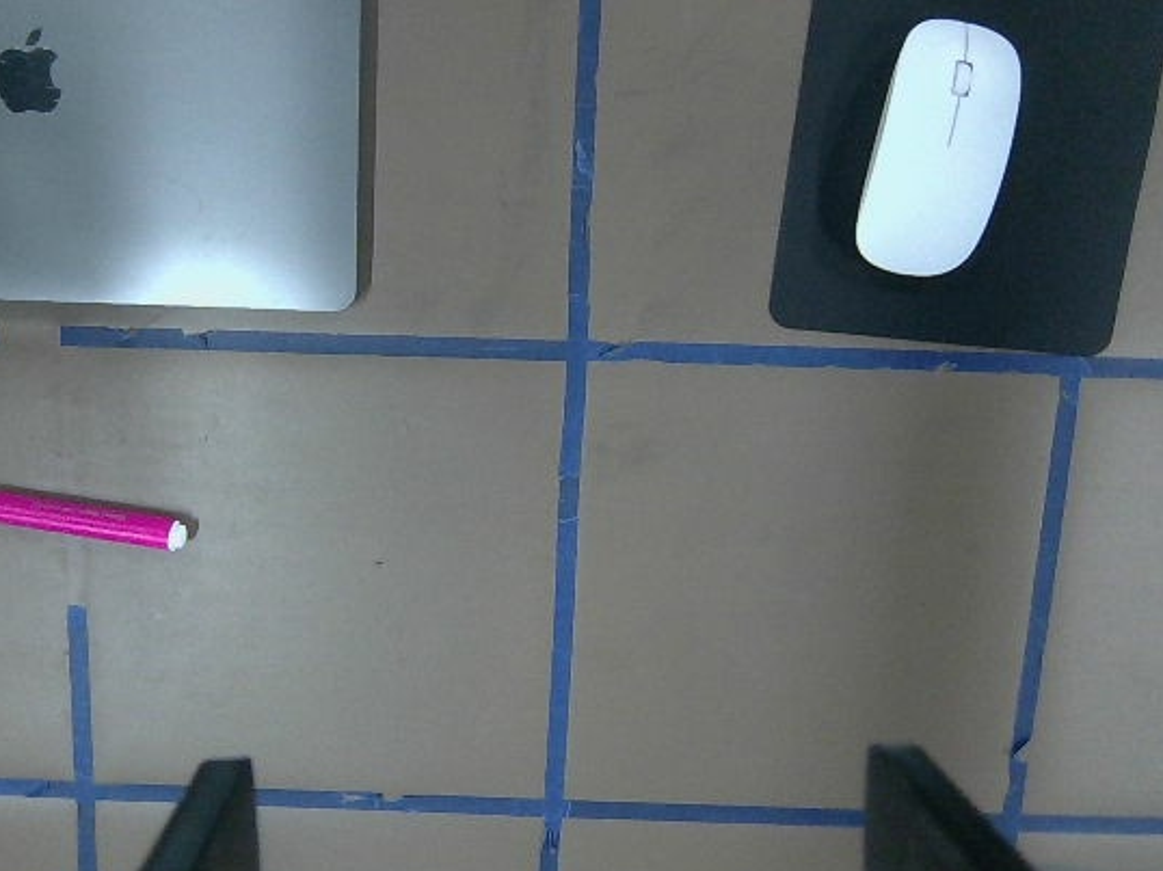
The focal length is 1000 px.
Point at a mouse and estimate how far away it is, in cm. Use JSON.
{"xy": [943, 145], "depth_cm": 44.1}
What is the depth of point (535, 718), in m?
0.52
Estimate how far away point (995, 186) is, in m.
0.45
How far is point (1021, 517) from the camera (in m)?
0.49
